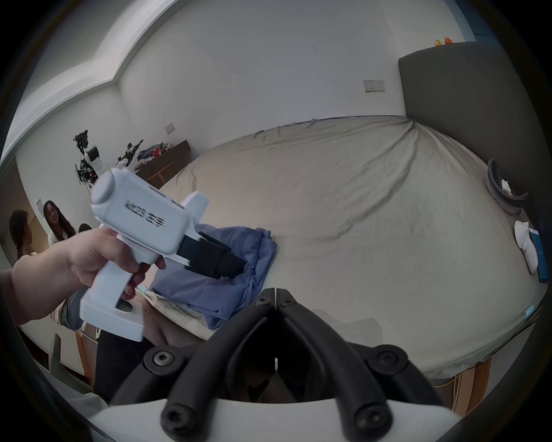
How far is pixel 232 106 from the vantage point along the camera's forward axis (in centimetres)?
125.3

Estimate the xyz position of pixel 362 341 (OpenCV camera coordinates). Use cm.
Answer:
(10.2, 14.1, 14.0)

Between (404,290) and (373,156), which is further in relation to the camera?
(373,156)

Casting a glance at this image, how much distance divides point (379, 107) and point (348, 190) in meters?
1.202

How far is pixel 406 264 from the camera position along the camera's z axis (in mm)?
186

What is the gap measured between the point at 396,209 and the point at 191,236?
0.349m

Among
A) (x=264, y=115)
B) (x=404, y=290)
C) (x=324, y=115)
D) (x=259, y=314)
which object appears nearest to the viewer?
(x=259, y=314)

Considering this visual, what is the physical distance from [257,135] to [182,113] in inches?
40.14

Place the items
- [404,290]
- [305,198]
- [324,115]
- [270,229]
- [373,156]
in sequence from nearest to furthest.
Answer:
[404,290] → [270,229] → [305,198] → [373,156] → [324,115]

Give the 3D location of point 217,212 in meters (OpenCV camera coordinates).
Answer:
(-0.173, -0.025, 0.460)

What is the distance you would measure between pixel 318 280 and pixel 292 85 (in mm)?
1422

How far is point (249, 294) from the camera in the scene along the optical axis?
0.225m

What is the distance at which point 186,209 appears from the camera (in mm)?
165

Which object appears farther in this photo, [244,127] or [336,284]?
[244,127]

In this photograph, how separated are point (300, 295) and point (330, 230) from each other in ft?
0.431

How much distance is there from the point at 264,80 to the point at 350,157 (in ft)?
3.793

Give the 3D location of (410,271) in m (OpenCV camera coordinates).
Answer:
(0.194, 0.072, 0.175)

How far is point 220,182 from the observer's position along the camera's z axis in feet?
2.151

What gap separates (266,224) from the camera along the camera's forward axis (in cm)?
35.5

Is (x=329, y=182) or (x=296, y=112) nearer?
(x=329, y=182)

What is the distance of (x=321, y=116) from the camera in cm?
113.9

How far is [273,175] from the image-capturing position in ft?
1.747

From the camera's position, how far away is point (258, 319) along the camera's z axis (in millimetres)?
73
